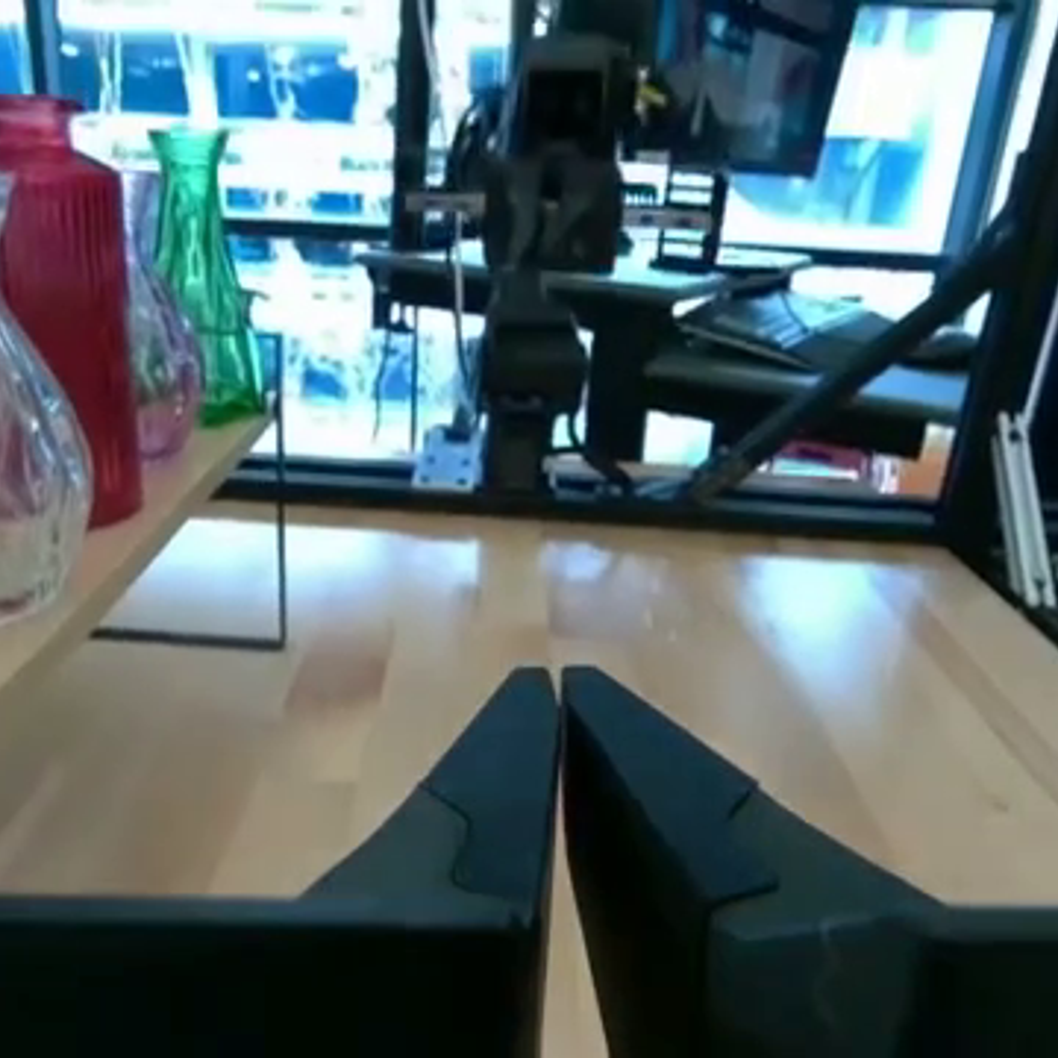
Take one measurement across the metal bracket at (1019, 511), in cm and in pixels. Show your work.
Actual size ≈ 14.7 cm
Opposite edges: (1002, 416), (1036, 607)
Apparent size = √((1036 − 1002)² + (607 − 416)²) = 194 px
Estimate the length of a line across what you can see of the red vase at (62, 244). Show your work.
Actual size ≈ 10.7 cm
Opposite edges: (2, 94), (137, 430)
Apparent size = √((137 − 2)² + (430 − 94)²) = 362 px
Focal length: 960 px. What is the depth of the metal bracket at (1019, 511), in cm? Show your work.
Depth = focal length × actual size ÷ apparent size = 960 × 14.7 ÷ 194 = 72.7 cm
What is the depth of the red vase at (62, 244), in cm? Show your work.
Depth = focal length × actual size ÷ apparent size = 960 × 10.7 ÷ 362 = 28.4 cm
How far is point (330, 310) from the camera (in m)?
3.50
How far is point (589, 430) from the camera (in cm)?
114.7
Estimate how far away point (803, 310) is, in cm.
126.4
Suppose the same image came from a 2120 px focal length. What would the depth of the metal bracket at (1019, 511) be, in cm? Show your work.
Depth = focal length × actual size ÷ apparent size = 2120 × 14.7 ÷ 194 = 160.6 cm
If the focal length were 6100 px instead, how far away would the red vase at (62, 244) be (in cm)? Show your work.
Depth = focal length × actual size ÷ apparent size = 6100 × 10.7 ÷ 362 = 180.3 cm
